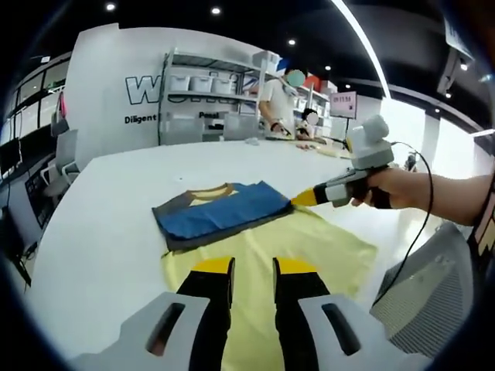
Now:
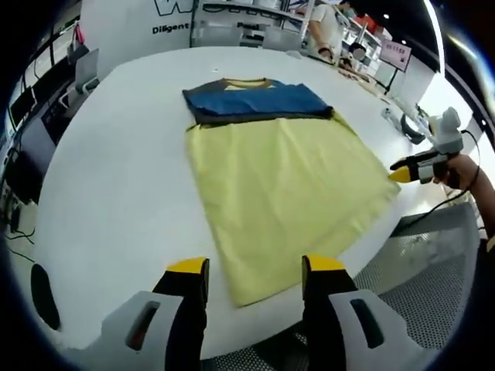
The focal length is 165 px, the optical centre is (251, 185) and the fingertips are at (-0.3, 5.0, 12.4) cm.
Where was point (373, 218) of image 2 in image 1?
[354, 292]
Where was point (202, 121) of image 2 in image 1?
[173, 248]
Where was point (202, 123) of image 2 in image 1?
[173, 249]
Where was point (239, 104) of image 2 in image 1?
[205, 223]
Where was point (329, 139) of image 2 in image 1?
[294, 235]
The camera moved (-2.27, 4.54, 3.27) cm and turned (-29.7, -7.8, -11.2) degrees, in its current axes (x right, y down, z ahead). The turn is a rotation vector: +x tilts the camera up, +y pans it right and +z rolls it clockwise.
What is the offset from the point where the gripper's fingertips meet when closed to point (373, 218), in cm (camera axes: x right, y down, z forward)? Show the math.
Match in image 1: (354, 292)
Lens distortion: too large to triangulate
Depth ≈ 19.3 cm
Right of the camera ≈ 18.2 cm
Down from the camera ≈ 5.0 cm
Offset = (right, down, depth) - fingertips = (18.2, 5.0, 19.3) - (-0.3, 5.0, 12.4) = (18.5, 0.0, 6.9) cm
Between the fingers? no
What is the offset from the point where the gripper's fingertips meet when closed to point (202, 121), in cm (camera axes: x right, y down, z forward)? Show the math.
Match in image 1: (173, 248)
Lens distortion: too large to triangulate
Depth ≈ 23.1 cm
Right of the camera ≈ -7.6 cm
Down from the camera ≈ -9.7 cm
Offset = (right, down, depth) - fingertips = (-7.6, -9.7, 23.1) - (-0.3, 5.0, 12.4) = (-7.3, -14.7, 10.7) cm
Between the fingers? no
